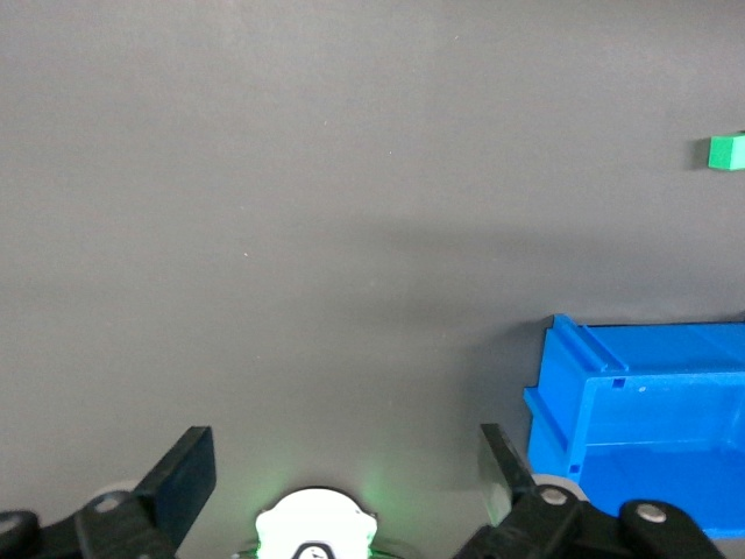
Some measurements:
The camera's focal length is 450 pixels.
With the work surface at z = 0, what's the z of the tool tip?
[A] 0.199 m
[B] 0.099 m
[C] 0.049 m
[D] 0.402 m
[D] 0.402 m
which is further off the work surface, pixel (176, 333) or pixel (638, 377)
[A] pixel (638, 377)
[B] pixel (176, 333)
[A] pixel (638, 377)
